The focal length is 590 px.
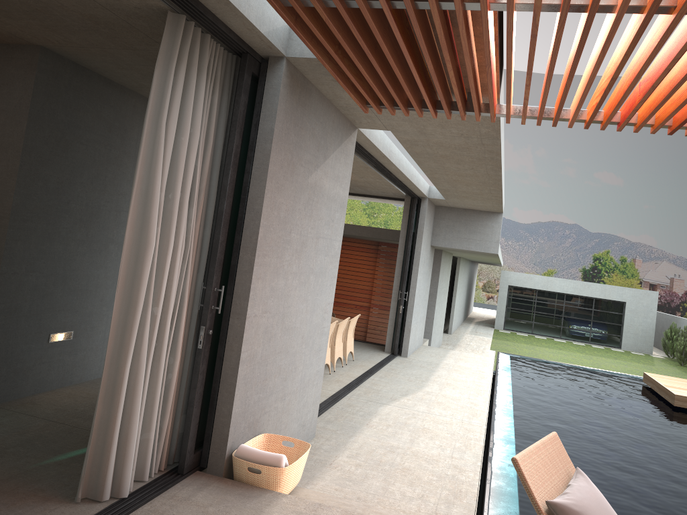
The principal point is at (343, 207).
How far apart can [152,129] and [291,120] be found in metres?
1.21

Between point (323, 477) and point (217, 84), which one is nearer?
point (217, 84)

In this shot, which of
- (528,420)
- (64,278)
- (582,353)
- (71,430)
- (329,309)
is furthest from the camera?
(582,353)

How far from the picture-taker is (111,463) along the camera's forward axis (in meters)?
3.45

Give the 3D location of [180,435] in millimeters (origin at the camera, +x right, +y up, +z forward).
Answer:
(-1141, -1592, 4142)

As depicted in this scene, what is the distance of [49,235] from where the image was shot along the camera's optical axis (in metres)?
5.18

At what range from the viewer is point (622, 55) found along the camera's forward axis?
293 cm

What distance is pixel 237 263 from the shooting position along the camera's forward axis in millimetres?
4211

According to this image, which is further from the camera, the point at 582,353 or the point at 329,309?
the point at 582,353

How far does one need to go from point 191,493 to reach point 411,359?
28.0 ft

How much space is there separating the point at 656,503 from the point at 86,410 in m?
5.26

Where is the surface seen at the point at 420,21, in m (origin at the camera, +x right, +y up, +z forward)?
(0.38, 0.92, 2.92)

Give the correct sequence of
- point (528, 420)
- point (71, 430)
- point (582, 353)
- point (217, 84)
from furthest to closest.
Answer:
point (582, 353) > point (528, 420) > point (71, 430) > point (217, 84)

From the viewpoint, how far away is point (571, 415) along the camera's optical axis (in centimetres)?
885

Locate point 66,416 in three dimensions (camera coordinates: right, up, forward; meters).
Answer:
(-2.24, -1.68, 4.79)

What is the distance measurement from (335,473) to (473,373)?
6.51m

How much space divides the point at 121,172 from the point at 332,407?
3806mm

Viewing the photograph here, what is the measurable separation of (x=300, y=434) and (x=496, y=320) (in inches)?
937

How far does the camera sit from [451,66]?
3.41 m

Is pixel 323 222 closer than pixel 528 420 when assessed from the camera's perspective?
Yes

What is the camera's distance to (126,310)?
3.52 m

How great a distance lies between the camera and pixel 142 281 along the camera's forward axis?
3.53 m

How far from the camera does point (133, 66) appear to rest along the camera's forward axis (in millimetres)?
5126
